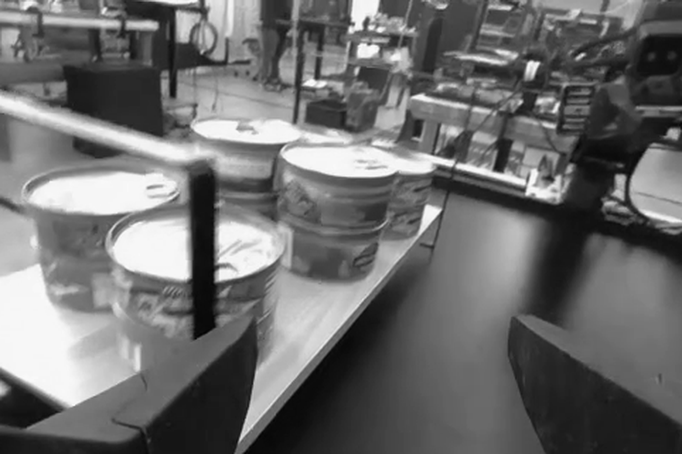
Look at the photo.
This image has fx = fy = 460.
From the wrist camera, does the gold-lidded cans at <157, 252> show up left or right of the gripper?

Left

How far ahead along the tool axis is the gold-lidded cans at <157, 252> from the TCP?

Approximately 11.5cm

